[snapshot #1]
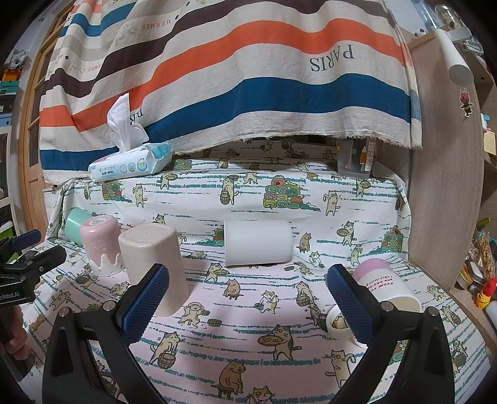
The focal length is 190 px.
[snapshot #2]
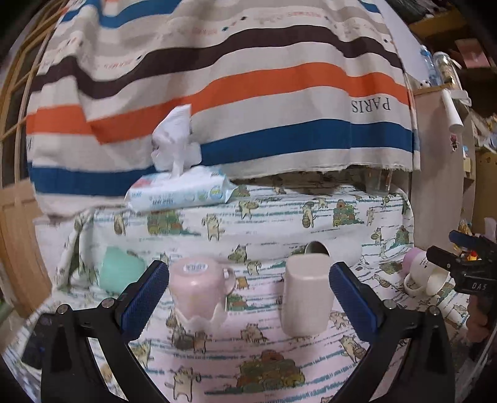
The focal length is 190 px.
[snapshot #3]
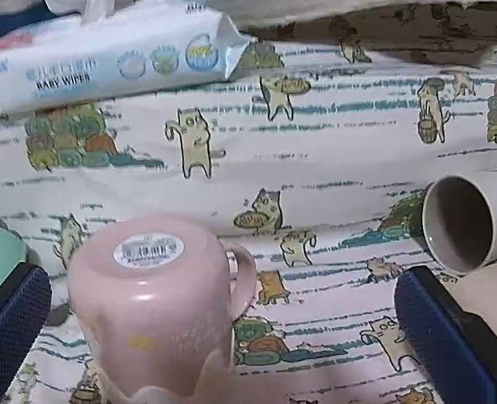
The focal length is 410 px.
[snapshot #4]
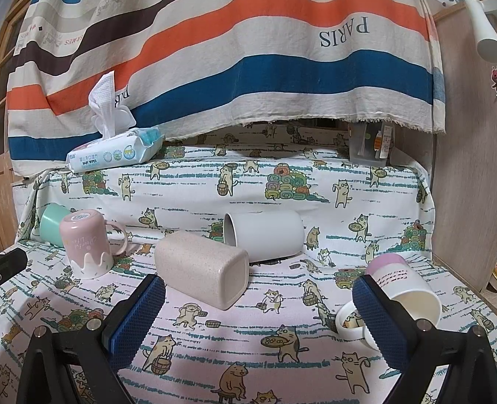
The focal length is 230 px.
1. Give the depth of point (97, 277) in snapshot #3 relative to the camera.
Measured from the camera, point (97, 277) in snapshot #3 is 0.176 m away.
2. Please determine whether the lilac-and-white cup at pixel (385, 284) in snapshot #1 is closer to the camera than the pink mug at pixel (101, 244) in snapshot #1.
Yes
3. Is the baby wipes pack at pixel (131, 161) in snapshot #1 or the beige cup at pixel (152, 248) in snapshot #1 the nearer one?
Between the baby wipes pack at pixel (131, 161) in snapshot #1 and the beige cup at pixel (152, 248) in snapshot #1, the one closer to the camera is the beige cup.
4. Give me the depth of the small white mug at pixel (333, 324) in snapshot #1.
The range from the camera to the small white mug at pixel (333, 324) in snapshot #1 is 0.179 m.
